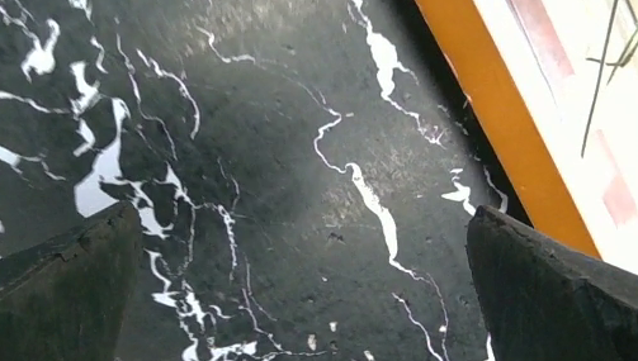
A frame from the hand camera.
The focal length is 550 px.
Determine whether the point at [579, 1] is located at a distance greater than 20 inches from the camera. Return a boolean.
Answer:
False
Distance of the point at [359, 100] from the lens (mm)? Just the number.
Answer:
233
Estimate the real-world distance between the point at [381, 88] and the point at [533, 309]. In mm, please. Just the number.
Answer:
142
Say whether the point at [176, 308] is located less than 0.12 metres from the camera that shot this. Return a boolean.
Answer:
False
